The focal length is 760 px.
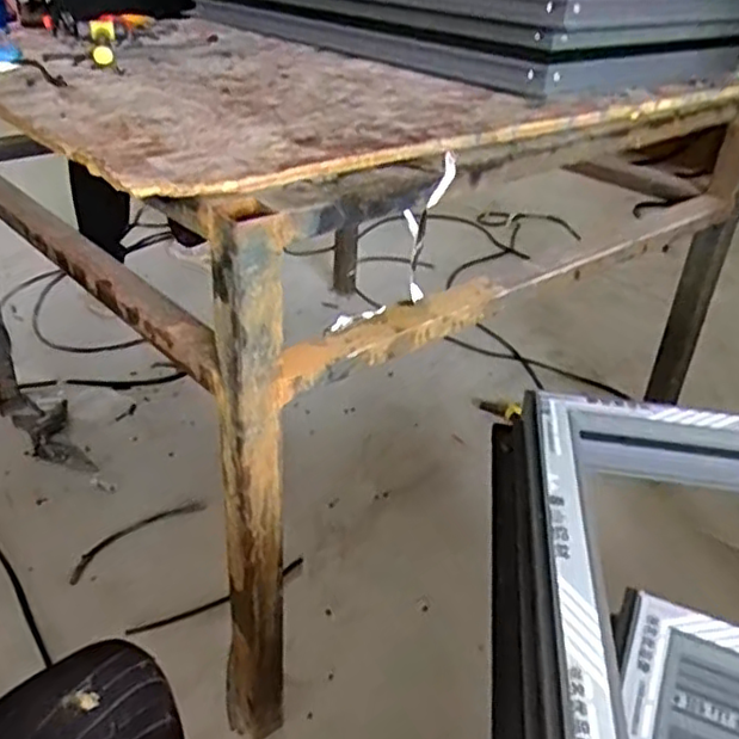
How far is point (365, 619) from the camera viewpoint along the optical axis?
1.185 metres

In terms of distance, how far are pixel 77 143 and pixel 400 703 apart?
2.717 feet

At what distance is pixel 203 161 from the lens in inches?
27.16

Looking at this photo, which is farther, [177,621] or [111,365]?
[111,365]

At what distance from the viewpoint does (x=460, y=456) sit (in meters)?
1.614

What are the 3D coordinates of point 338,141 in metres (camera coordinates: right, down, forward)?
(-0.032, -0.229, 0.766)

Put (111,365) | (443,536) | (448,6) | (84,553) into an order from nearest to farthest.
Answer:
(448,6) < (84,553) < (443,536) < (111,365)

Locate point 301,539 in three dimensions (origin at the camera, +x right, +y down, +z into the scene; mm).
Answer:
(-117, 290, 1294)

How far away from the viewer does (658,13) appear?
104.5 centimetres

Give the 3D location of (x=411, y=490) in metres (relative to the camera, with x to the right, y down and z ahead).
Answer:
(0.079, 0.233, 1.469)

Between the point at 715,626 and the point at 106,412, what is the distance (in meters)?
1.243

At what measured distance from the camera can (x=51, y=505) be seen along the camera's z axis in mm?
1341

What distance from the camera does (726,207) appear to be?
120.3 centimetres

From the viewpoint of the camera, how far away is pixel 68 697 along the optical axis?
1.544 ft

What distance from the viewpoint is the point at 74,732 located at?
1.495 feet

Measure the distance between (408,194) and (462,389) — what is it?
41.55 inches

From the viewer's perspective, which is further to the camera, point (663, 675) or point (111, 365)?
point (111, 365)

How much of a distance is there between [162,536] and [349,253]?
0.998m

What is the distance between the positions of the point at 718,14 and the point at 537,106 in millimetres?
382

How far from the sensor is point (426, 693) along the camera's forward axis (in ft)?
3.517

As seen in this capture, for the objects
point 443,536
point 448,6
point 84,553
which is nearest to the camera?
point 448,6

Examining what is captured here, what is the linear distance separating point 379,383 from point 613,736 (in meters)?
1.250
